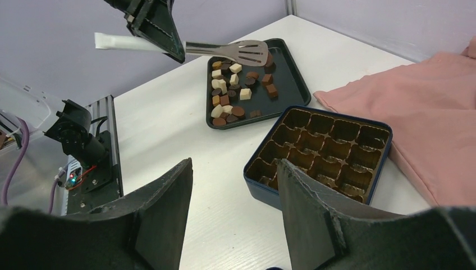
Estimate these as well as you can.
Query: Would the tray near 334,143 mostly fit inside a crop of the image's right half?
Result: Yes.
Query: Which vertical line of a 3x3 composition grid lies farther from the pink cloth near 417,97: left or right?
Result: Left.
